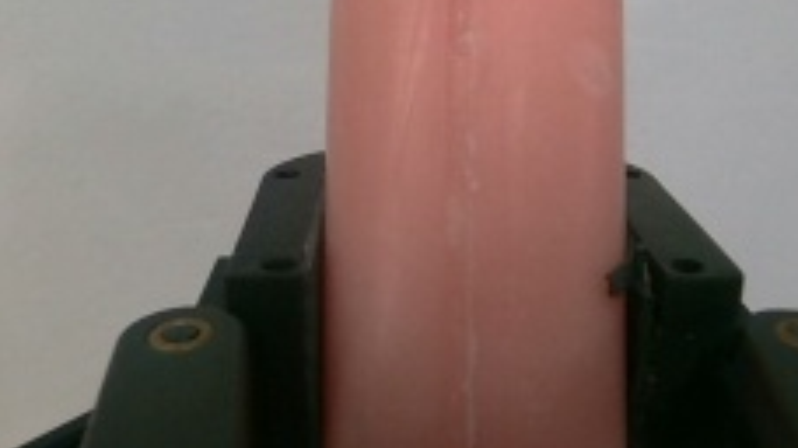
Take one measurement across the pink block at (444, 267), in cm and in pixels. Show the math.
Physical size ≈ 3.0 cm
Edge pixels: (327, 267), (610, 267)
Apparent size = 610 − 327 = 283 px
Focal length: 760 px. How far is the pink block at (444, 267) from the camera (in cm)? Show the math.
Depth = focal length × physical size / apparent size = 760 × 3.0 / 283 = 8.1 cm
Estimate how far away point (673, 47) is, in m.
0.167
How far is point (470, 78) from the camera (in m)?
0.074
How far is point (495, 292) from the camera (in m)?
0.075
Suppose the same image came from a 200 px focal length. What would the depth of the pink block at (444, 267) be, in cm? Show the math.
Depth = focal length × physical size / apparent size = 200 × 3.0 / 283 = 2.1 cm
